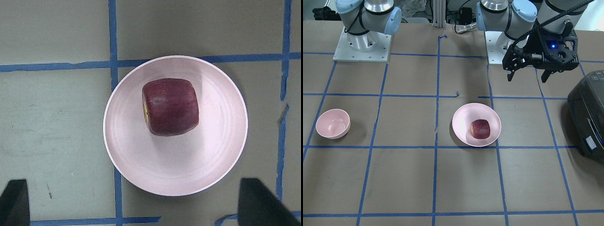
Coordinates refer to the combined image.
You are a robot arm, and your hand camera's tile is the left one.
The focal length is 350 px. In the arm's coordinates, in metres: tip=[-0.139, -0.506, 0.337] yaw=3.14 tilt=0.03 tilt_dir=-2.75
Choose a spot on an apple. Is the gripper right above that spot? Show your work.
Apple: pixel (171, 106)
Spot straight below the gripper: (115, 86)
Offset right in the image ≈ 0.062 m
Offset up in the image ≈ -0.015 m
Image right, in the arm's axes = (cos(yaw), sin(yaw)) = (cos(3.14), sin(3.14)) = (-1.000, 0.002)
Image up, in the arm's axes = (-sin(yaw), cos(yaw)) = (-0.002, -1.000)
Move = offset right · image right + offset up · image up = 0.062 · (-1.000, 0.002) + (-0.015) · (-0.002, -1.000) = (-0.062, 0.015) m
Target = tip + move = (-0.139, -0.506) + (-0.062, 0.015) = (-0.201, -0.491) m
Length of the move = √((-0.062)² + 0.015²) = 0.064 m
Lined up (within 0.02 m)? 0.064 ≥ 0.02, so no
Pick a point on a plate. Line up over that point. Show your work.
Plate: pixel (175, 164)
Spot straight below the gripper: (115, 86)
Offset right in the image ≈ 0.084 m
Offset up in the image ≈ -0.116 m
Image right, in the arm's axes = (cos(yaw), sin(yaw)) = (cos(3.14), sin(3.14)) = (-1.000, 0.002)
Image up, in the arm's axes = (-sin(yaw), cos(yaw)) = (-0.002, -1.000)
Move = offset right · image right + offset up · image up = 0.084 · (-1.000, 0.002) + (-0.116) · (-0.002, -1.000) = (-0.084, 0.116) m
Target = tip + move = (-0.139, -0.506) + (-0.084, 0.116) = (-0.223, -0.390) m
Length of the move = √((-0.084)² + 0.116²) = 0.143 m
Already lined up (within 0.02 m)? 0.143 ≥ 0.02, so no
